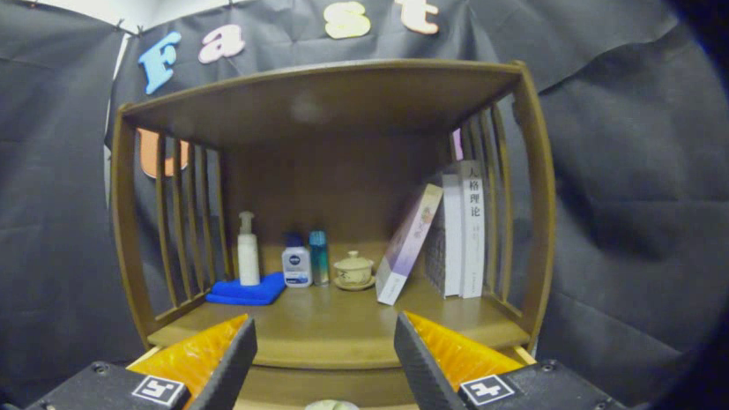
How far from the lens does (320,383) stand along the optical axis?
0.287 meters

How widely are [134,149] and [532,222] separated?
56.8cm

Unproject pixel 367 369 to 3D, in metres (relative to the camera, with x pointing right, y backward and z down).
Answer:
(0.010, -0.284, 0.225)

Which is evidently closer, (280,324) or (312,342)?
(312,342)

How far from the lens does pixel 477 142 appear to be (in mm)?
467

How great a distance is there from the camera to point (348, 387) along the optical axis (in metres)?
0.283

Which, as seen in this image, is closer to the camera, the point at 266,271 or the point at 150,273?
the point at 266,271

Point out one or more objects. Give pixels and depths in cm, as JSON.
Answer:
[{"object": "countertop", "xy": [331, 326], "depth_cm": 39.4}, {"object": "white pump bottle", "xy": [249, 249], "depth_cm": 57.6}, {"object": "saucer", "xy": [360, 287], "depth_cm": 55.7}, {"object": "wooden cabinet", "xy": [331, 220], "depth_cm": 63.4}, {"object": "folded blue cloth", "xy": [244, 291], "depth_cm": 48.9}, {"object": "slim teal bottle", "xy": [319, 256], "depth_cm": 60.0}]

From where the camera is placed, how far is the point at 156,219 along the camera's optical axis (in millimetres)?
954

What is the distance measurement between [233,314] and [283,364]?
0.639 ft

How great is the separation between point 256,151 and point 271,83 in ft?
1.135

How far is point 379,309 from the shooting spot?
0.453 metres

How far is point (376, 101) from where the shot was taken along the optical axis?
1.346ft

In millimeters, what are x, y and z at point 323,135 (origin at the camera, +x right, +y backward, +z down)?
(-86, -587, -171)

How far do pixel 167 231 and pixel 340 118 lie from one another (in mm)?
376

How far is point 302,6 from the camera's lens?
1027 millimetres

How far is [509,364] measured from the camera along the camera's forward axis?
3.17 inches

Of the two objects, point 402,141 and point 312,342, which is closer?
point 312,342
